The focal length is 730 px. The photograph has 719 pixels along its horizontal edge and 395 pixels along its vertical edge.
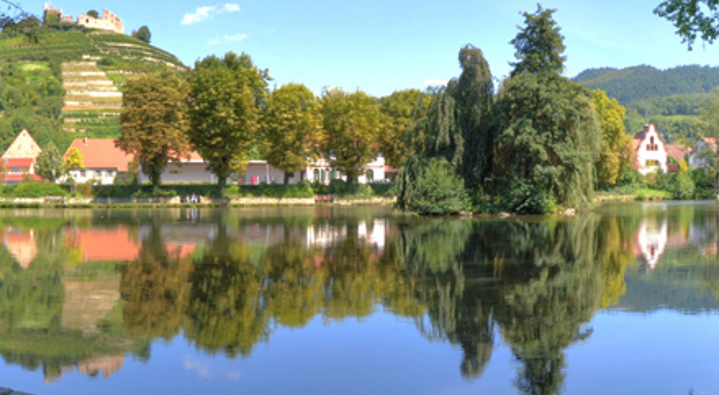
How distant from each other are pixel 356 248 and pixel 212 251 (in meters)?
4.25

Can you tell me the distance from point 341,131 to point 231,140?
34.2 ft

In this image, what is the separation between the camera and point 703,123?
79262 mm

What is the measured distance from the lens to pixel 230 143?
5546cm

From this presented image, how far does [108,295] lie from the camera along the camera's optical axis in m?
12.5

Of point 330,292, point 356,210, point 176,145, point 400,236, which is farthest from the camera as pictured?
point 176,145

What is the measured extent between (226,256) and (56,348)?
1014 centimetres

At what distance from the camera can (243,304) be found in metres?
11.8

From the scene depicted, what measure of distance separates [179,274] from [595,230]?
18.4 m

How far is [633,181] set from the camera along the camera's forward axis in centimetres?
7392

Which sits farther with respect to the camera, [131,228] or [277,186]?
[277,186]

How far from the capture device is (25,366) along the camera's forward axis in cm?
785

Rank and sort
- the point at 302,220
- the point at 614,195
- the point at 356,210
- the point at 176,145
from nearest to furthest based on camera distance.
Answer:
the point at 302,220 < the point at 356,210 < the point at 176,145 < the point at 614,195

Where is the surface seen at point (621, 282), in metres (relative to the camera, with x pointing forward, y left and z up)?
(14.78, -5.10, -1.67)

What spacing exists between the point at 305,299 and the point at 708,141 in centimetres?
7597

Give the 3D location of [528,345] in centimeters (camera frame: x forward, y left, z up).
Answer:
(922, -206, -182)

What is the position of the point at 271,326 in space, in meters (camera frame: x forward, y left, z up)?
(10.17, 1.25, -1.82)

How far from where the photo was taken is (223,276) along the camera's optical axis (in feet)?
49.4

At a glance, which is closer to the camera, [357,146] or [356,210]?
[356,210]

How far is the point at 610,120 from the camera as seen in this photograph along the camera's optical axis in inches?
2498

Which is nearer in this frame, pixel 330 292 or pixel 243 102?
pixel 330 292

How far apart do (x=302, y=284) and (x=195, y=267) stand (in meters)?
3.41

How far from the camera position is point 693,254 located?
2000cm
